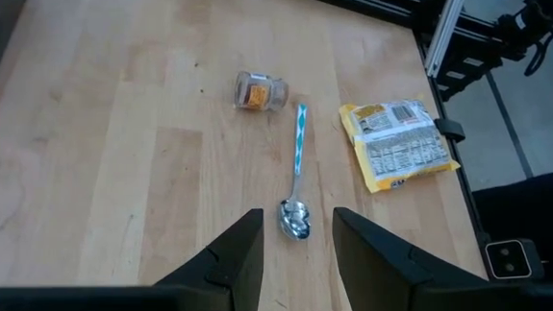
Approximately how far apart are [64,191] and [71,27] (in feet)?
0.635

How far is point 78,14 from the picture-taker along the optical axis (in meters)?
0.349

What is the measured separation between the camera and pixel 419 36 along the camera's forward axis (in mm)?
584

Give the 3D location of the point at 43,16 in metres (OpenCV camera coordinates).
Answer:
(-0.255, -0.152, 0.333)

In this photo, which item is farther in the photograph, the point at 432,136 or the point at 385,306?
the point at 432,136

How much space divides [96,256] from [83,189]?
0.204ft

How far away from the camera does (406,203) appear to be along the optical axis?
15.89 inches

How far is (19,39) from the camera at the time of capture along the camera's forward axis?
31.2 centimetres

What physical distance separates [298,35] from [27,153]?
1.217 ft

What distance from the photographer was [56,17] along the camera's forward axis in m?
0.338

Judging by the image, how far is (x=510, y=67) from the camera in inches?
97.44

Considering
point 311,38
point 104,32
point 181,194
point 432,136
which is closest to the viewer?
point 181,194

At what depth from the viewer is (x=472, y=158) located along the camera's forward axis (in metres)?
1.814

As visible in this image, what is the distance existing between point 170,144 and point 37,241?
141 millimetres

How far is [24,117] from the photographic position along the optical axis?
0.281 m

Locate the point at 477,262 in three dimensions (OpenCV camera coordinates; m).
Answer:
(0.260, 0.139, 0.404)

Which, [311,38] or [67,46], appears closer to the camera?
[67,46]

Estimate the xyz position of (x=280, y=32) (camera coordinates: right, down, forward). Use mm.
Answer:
(5, -180, 458)

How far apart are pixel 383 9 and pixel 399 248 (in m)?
0.580

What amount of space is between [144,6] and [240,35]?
126mm

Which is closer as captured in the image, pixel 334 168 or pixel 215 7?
pixel 334 168

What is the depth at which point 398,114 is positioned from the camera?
41.0 centimetres

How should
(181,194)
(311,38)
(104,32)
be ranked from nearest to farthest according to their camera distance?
1. (181,194)
2. (104,32)
3. (311,38)
